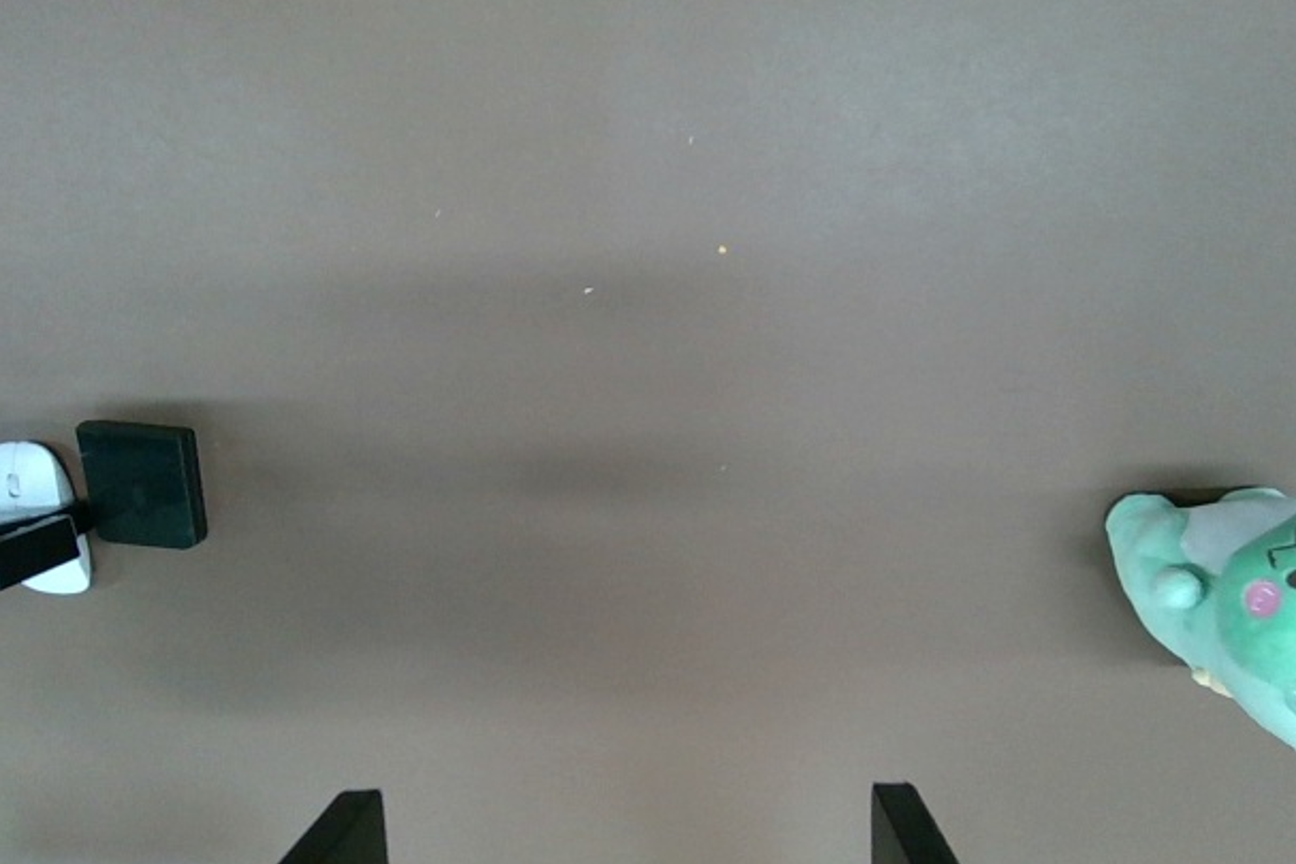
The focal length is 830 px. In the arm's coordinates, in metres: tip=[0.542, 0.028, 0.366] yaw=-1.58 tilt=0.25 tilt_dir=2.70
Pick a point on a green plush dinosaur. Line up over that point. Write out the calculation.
Green plush dinosaur: at (1245, 581)
Where the gripper would land: (723, 398)
Offset right in the picture ~ 0.254 m
Offset up in the picture ~ -0.056 m
Picture right, in the arm's axes = (cos(yaw), sin(yaw)) = (cos(-1.58), sin(-1.58)) = (-0.009, -1.000)
Picture up, in the arm's axes = (-sin(yaw), cos(yaw)) = (1.000, -0.009)
Move = offset right * picture right + offset up * picture up = 0.254 * (-0.009, -1.000) + (-0.056) * (1.000, -0.009) = (-0.058, -0.253) m
Goal = tip + move = (0.542, 0.028) + (-0.058, -0.253) = (0.484, -0.225) m
Length of the move = sqrt((-0.058)**2 + (-0.253)**2) = 0.260 m
Lined up to begin with (within 0.02 m)? 0.260 >= 0.02, so no
